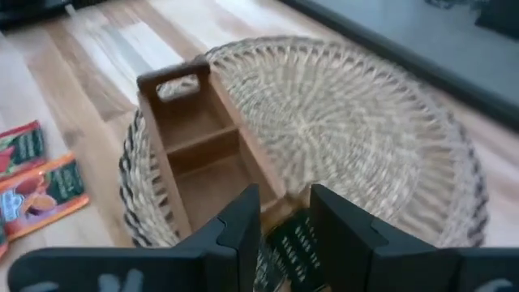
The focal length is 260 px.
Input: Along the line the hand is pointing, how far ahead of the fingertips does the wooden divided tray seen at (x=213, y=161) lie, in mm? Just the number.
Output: 129
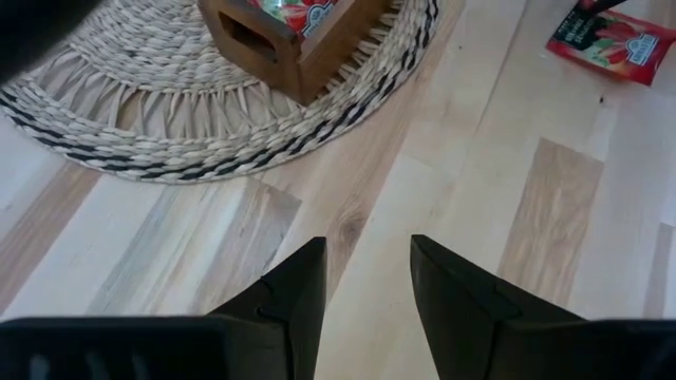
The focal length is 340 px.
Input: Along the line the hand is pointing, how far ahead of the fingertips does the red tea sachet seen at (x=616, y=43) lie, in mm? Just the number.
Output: 185
